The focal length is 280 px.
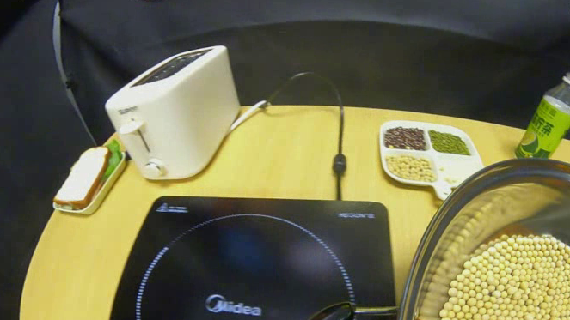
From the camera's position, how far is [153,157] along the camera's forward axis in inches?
14.01

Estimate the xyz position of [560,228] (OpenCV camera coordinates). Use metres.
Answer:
(0.222, 0.053, 0.133)

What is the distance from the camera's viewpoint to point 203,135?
15.15 inches

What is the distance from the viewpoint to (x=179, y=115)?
33.1cm

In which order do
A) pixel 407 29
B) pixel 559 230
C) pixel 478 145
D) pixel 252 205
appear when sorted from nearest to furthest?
pixel 559 230
pixel 252 205
pixel 478 145
pixel 407 29

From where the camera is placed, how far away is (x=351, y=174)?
0.355 meters

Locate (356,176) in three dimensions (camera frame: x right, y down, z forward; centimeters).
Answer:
(9.3, 2.4, 35.2)

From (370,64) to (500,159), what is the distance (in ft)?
1.050

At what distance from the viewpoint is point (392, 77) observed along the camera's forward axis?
1.680 ft

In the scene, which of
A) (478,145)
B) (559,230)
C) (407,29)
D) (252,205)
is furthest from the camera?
(407,29)

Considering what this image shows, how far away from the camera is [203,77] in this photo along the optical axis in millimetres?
367

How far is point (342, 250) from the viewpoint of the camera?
0.701 feet

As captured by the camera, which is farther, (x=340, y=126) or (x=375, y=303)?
(x=340, y=126)

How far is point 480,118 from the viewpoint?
51.5 cm

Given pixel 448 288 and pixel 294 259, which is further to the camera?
pixel 294 259

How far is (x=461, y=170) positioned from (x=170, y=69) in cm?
46.1

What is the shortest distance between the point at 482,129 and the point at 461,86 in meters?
0.140

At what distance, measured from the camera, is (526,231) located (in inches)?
5.80

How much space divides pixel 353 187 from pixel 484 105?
42.7 centimetres

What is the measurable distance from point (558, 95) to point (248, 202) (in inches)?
17.09

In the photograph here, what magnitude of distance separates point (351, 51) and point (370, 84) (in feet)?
0.298

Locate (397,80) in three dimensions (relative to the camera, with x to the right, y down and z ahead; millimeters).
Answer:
(215, -196, 514)

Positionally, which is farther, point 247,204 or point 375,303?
point 247,204
